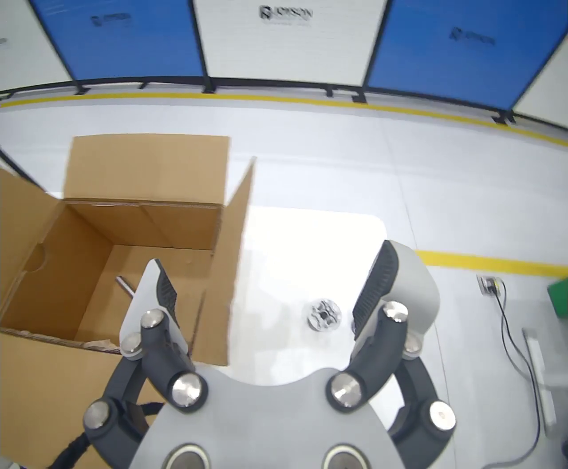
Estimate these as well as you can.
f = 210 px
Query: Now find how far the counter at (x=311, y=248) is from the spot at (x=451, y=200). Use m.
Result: 1.5 meters
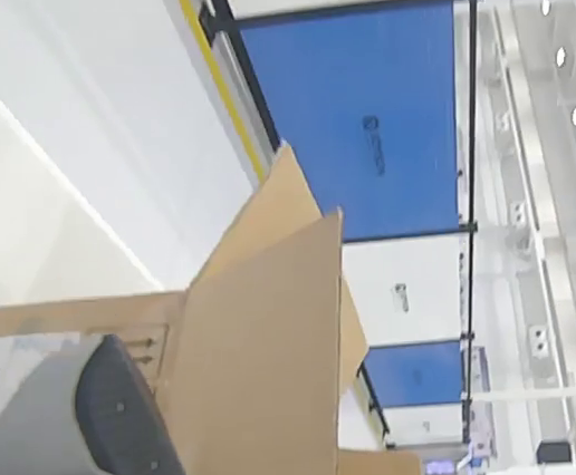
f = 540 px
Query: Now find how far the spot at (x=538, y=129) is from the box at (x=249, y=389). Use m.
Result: 8.9 meters
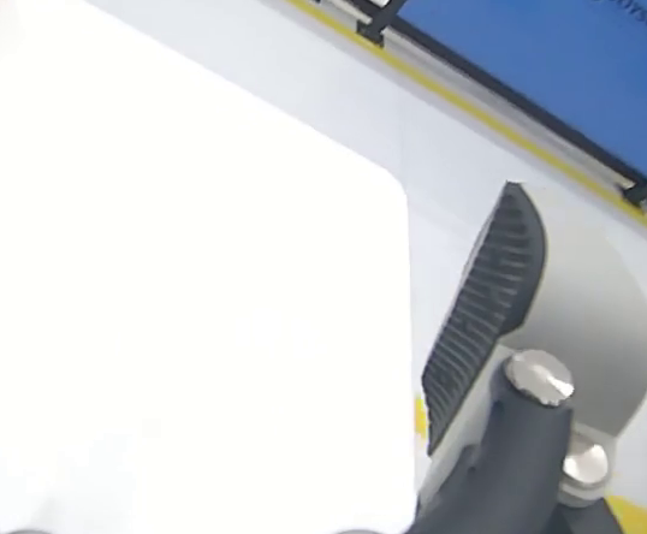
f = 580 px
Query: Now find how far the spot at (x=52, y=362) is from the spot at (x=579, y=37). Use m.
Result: 2.6 meters
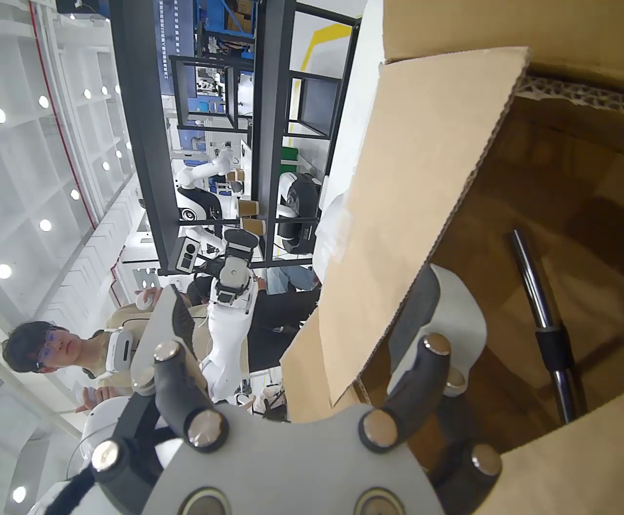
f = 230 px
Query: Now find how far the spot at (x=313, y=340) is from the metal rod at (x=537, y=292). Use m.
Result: 0.2 meters
